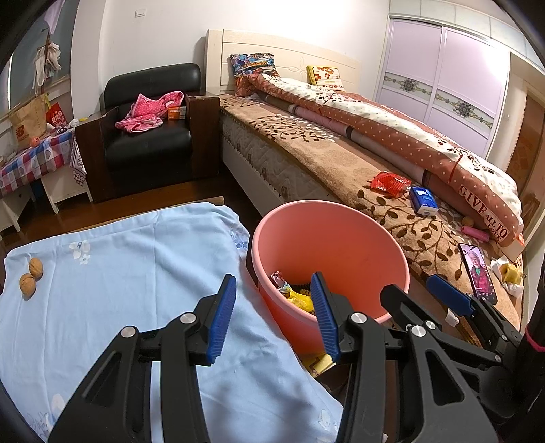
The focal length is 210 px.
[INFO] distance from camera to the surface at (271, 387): 15.7 cm.
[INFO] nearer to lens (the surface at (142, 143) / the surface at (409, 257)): The surface at (409, 257).
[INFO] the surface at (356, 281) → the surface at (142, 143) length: 122.5 cm.
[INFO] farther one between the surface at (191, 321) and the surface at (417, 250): The surface at (417, 250).
